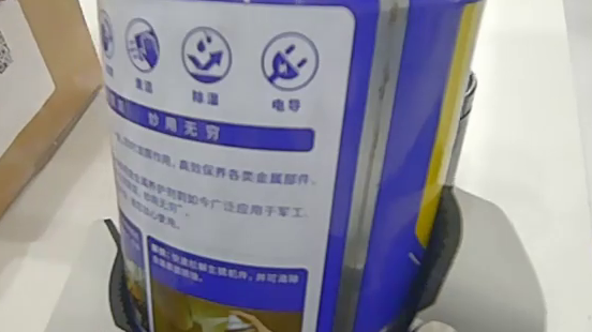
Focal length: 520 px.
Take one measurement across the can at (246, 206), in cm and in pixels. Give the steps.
Real size ≈ 5.5 cm
Endpoints: (119, 206), (437, 206)
Apparent size = 437 - 119 = 318 px
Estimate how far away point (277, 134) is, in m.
0.071
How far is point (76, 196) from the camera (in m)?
0.322
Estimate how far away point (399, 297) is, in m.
0.093
